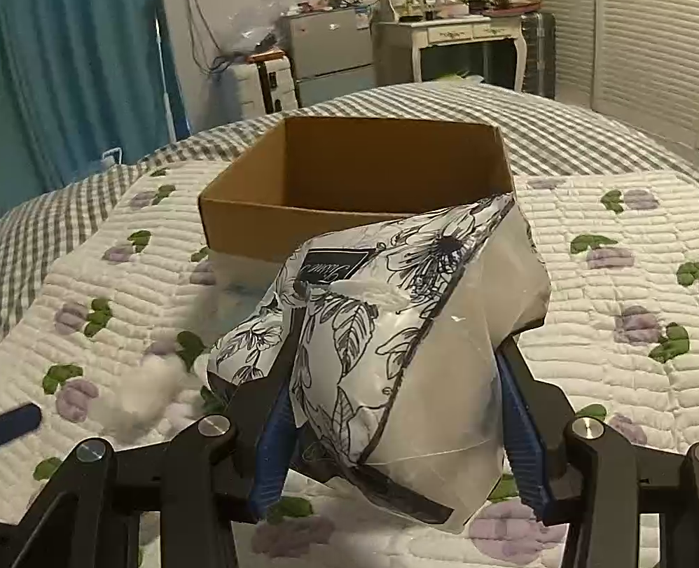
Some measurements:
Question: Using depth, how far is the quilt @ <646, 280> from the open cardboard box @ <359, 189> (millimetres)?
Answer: Around 301 millimetres.

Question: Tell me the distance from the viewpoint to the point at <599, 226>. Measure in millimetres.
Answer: Around 389 millimetres.

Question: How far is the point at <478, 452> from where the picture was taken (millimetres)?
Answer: Around 96 millimetres.

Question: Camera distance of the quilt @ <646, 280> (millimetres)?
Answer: Around 320 millimetres.

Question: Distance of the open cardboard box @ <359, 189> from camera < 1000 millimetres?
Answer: Yes.

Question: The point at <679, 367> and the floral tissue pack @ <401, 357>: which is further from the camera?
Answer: The point at <679, 367>.

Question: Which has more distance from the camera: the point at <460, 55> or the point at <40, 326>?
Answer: The point at <460, 55>.

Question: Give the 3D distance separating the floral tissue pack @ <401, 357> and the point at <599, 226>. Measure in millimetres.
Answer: Around 394 millimetres.

